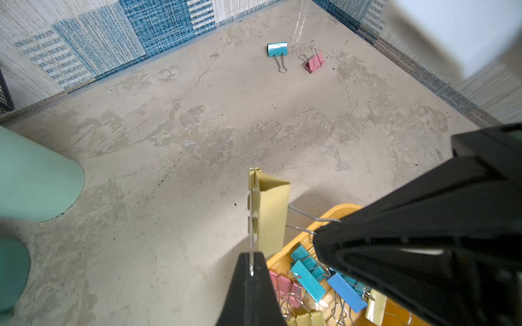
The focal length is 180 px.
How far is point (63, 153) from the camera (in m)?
0.343
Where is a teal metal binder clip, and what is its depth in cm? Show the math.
Position in the image: (278, 49)
Endpoints: (277, 43), (278, 70)
Size in pixels = √((278 − 277)² + (70 − 43)²) = 27 px
True size ≈ 6.4 cm
Distance = focal length × true size ÷ size in pixels = 180 × 6.4 ÷ 27 = 42.7 cm
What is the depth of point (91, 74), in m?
0.411
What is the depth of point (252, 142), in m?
0.366
